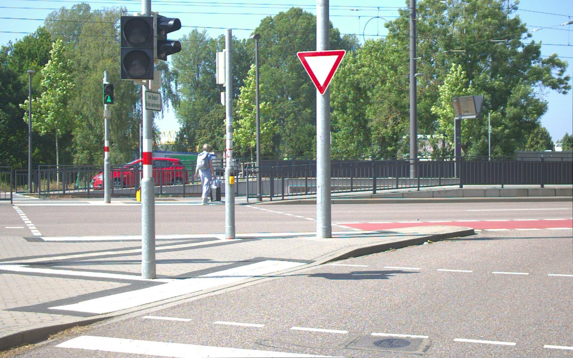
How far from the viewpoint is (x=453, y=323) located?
9.38 m

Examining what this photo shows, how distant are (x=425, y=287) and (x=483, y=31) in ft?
229

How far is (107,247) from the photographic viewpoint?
51.8 feet

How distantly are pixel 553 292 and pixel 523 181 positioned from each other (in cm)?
2013

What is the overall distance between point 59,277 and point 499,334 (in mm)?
5638

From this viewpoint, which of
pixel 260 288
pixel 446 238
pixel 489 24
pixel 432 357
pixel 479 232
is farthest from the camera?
pixel 489 24

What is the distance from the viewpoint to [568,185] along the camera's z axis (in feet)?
106

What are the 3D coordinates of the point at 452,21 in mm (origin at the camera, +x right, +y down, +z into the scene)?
(12842, -11654, 78155)

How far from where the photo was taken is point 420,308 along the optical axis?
10.2 m

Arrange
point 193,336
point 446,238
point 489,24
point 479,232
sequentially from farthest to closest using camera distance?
point 489,24
point 479,232
point 446,238
point 193,336

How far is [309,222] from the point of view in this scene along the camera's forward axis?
69.8 ft

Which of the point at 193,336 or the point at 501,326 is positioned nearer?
the point at 193,336

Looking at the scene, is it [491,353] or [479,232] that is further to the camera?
[479,232]

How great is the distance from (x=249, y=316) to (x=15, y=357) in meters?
2.61

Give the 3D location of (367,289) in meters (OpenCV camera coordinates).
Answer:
(0.94, 1.28, 11.51)

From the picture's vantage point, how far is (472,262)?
47.2ft

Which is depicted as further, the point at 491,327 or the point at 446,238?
the point at 446,238

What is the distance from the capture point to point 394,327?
360 inches

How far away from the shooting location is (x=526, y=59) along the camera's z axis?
78.9 metres

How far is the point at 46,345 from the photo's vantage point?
8094mm

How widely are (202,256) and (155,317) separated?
538cm

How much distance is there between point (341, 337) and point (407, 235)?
9125 millimetres

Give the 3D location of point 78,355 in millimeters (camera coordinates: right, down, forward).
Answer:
(-1532, 1331, 7612)
